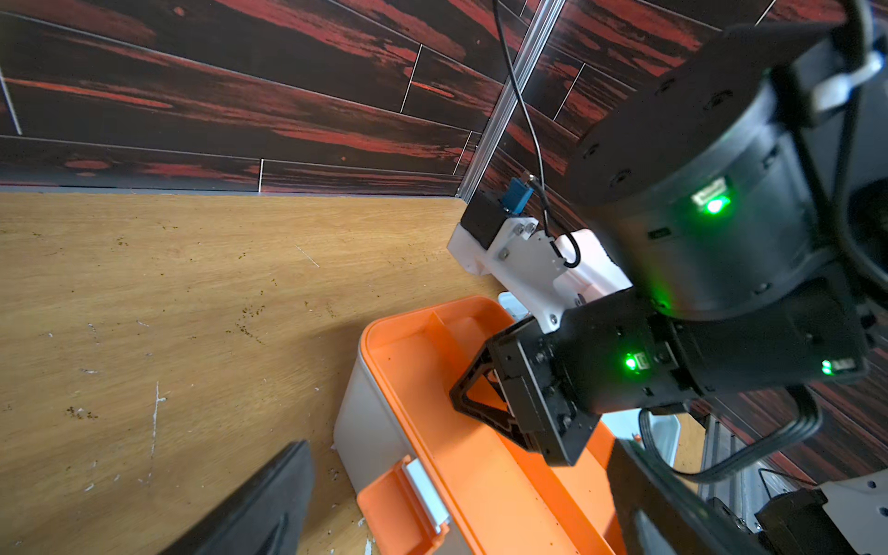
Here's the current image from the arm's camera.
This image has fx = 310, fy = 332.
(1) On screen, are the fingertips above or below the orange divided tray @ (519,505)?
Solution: above
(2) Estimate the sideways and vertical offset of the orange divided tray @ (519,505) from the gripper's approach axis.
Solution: right 4.2 cm, down 12.8 cm
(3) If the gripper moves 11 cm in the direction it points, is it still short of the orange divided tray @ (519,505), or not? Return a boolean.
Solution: false
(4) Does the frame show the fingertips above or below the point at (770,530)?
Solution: above
